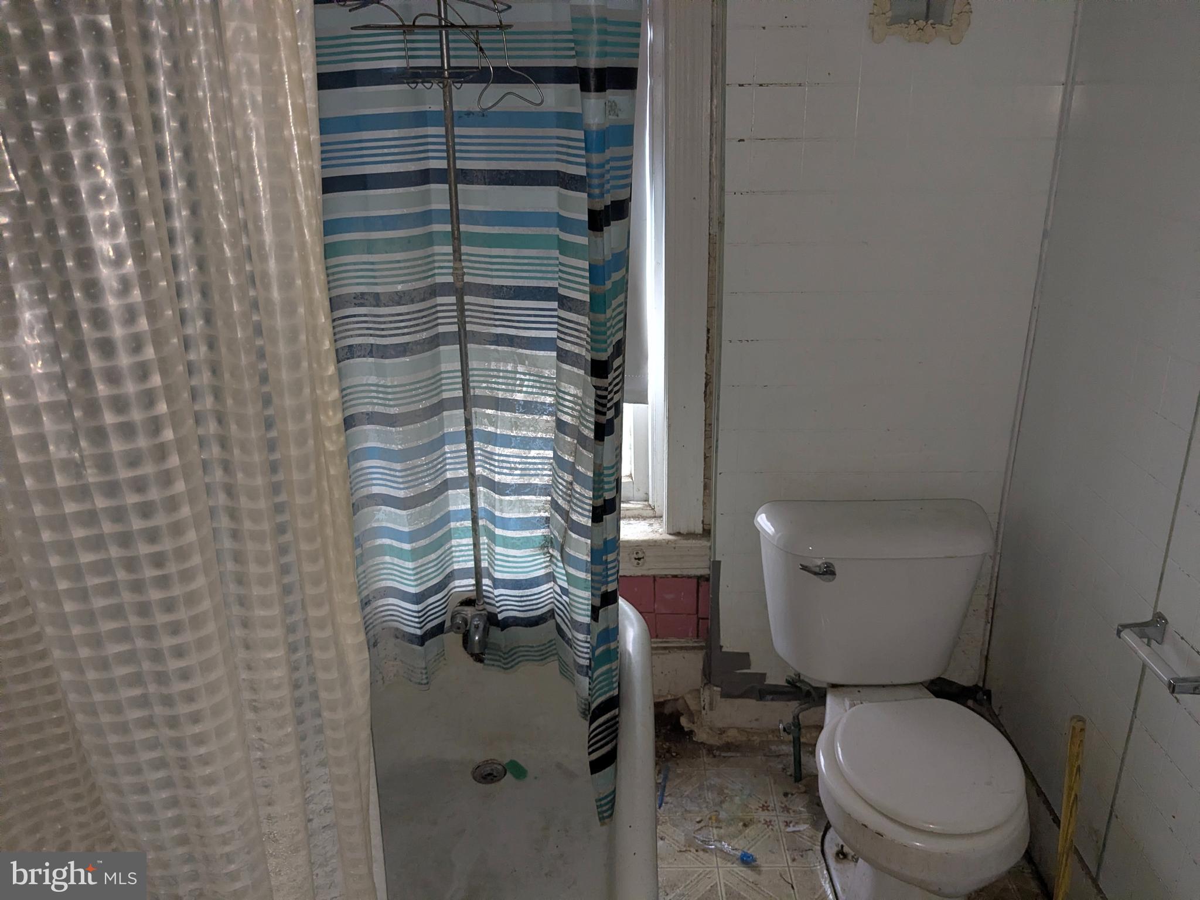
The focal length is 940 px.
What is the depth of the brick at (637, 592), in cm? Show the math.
Edges: (639, 576), (639, 612)
Real size: about 8.8 cm
Apparent size = 612 - 576 = 36 px
Distance from the camera = focal length * real size / apparent size = 940 * 8.8 / 36 = 229.8 cm
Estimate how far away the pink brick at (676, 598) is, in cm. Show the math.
Edges: (655, 595), (697, 595)
Real size: about 10.5 cm
Apparent size = 697 - 655 = 42 px
Distance from the camera = focal length * real size / apparent size = 940 * 10.5 / 42 = 235.0 cm
